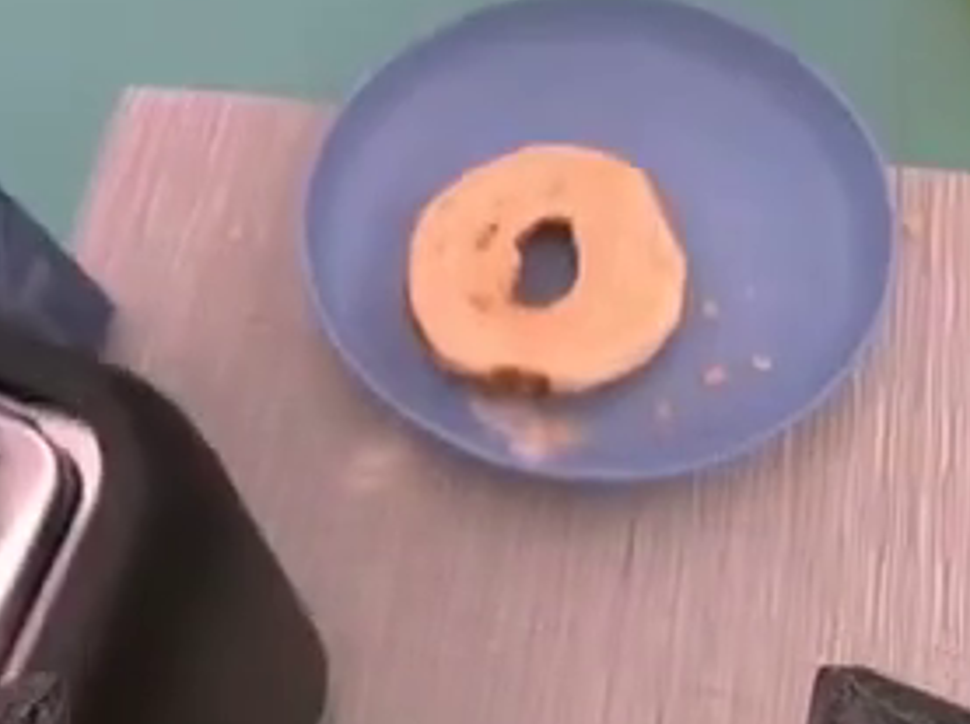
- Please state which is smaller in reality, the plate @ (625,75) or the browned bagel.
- the browned bagel
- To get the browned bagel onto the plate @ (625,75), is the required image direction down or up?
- up
